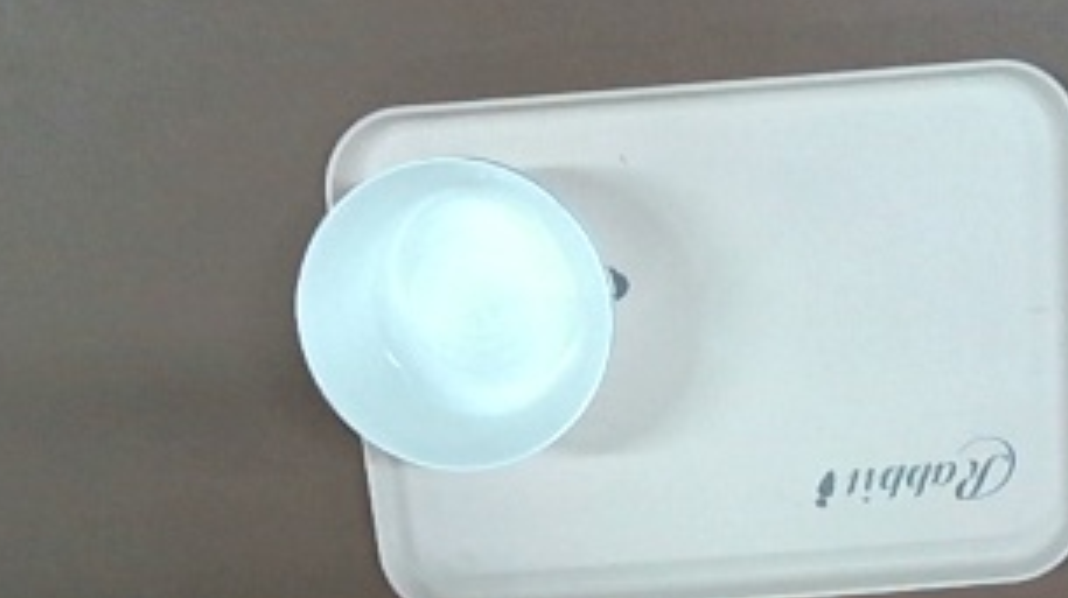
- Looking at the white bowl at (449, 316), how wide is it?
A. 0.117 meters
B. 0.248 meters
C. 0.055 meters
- A
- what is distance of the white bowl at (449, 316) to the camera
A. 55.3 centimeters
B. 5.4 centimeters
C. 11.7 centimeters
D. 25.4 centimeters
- A
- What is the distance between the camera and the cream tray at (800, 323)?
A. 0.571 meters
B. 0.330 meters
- A
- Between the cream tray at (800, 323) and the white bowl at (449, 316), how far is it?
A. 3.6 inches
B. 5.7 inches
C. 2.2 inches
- B
